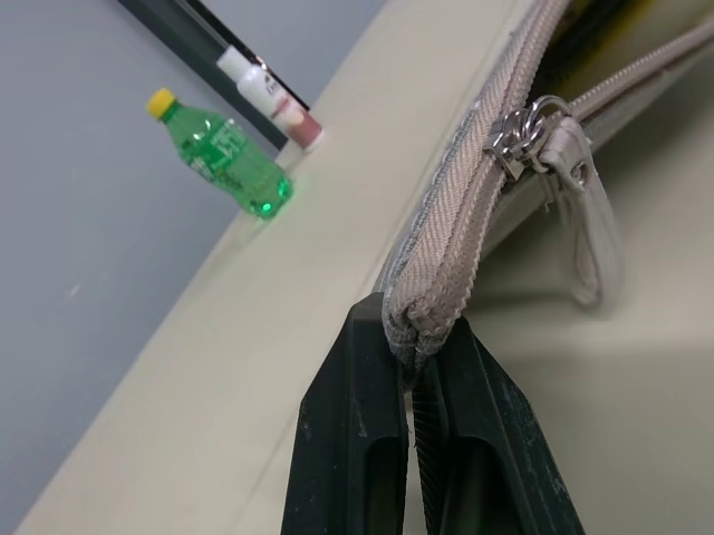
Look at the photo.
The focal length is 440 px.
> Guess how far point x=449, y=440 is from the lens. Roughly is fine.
6 cm.
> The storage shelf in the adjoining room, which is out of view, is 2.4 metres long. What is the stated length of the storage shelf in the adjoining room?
The storage shelf is 2.4 metres long.
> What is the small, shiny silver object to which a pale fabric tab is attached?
It is a zipper slider.
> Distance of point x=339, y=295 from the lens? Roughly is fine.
27 cm.
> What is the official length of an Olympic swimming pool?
50 metres
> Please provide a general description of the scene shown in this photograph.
A pair of black gripper jaws is holding the corner of a pale fabric pouch above a cream-coloured surface. A green bottle with a yellow cap and a white and pinkish container stand in the background near a grey wall. The view is tilted, so the surface appears to slope across the image.
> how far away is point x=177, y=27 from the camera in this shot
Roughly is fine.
83 cm.
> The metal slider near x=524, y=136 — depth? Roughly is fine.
8 cm.
